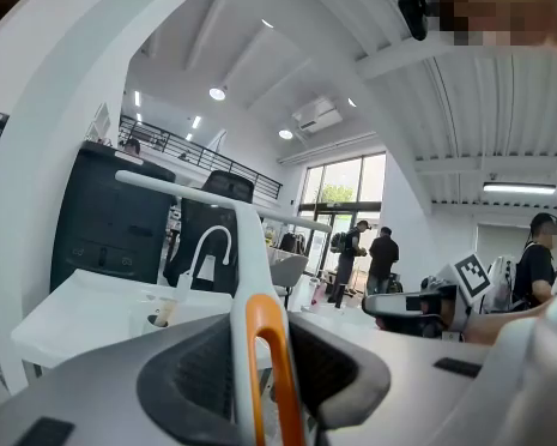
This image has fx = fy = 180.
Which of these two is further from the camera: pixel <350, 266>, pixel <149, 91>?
pixel <149, 91>
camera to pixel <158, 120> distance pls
4.44 m
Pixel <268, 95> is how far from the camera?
4.91 m
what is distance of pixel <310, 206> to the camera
6.40 m
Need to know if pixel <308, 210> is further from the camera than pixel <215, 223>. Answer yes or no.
yes
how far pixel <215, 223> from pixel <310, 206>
5.62 m
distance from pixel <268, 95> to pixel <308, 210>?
4.03 m
